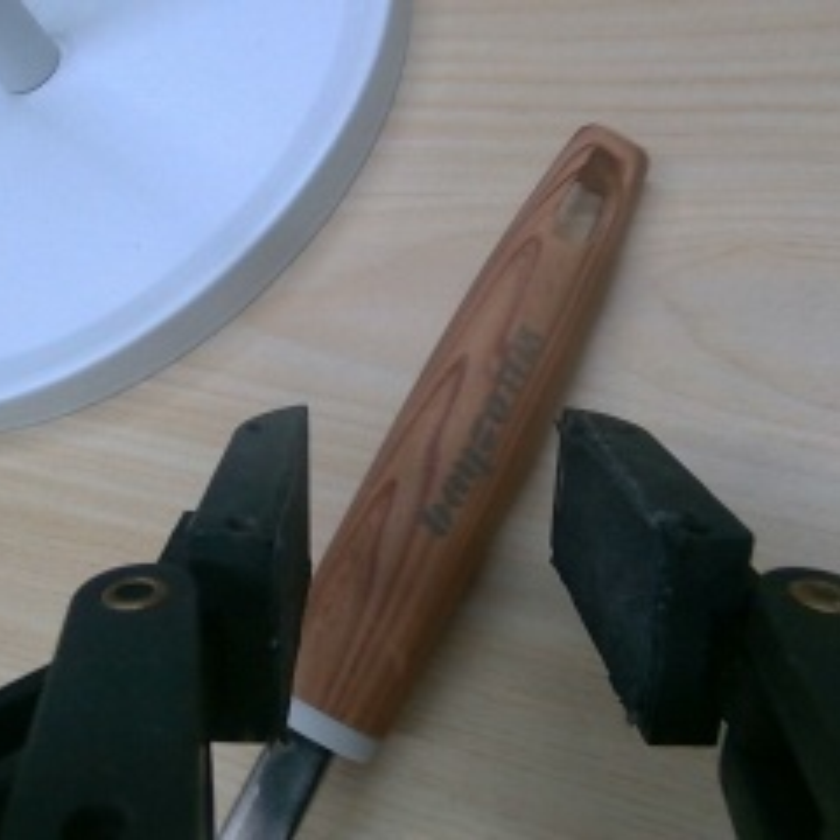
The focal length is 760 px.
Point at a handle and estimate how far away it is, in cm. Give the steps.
Pixel: (470, 449)
Edges: (309, 733), (625, 140)
Apparent span = sqrt((625 - 309)**2 + (733 - 140)**2) = 672 px
True span ~ 12.0 cm
Depth = focal length * true span / apparent span = 760 * 12.0 / 672 = 13.6 cm
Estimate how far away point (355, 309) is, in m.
0.16
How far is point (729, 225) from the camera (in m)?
0.15
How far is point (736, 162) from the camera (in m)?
0.15
